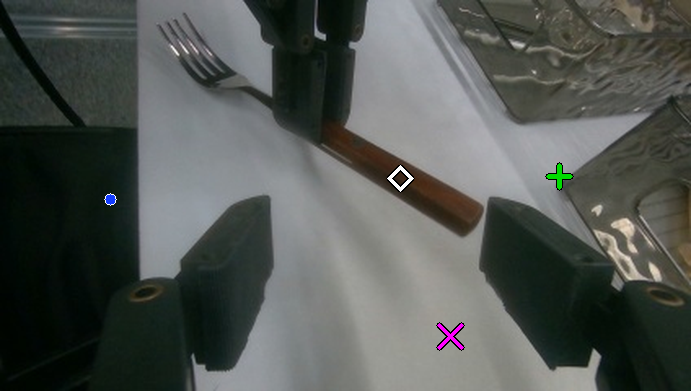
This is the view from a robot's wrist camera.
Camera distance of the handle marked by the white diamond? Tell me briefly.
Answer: The depth is 14.8cm.
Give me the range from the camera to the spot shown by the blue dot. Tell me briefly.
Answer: I'd estimate 21.9cm.
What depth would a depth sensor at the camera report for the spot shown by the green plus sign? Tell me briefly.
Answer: Looks like 23.8cm.
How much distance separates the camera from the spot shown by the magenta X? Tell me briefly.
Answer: The camera is 16.3cm from the spot shown by the magenta X.
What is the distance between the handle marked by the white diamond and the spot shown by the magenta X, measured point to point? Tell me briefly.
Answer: ~7.8cm
